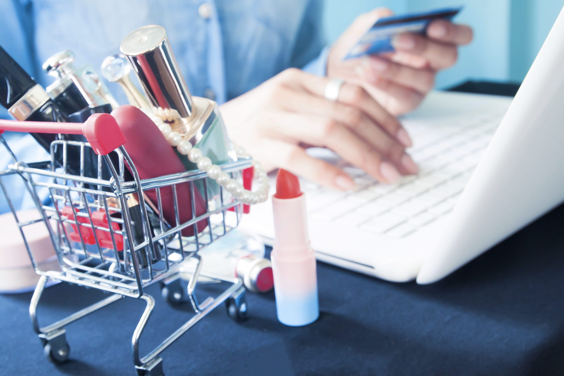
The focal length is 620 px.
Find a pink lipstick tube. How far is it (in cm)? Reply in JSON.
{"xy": [294, 263], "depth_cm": 29.8}
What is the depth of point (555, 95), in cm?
24.7
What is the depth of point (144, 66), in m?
0.269
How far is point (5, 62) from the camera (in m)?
0.271
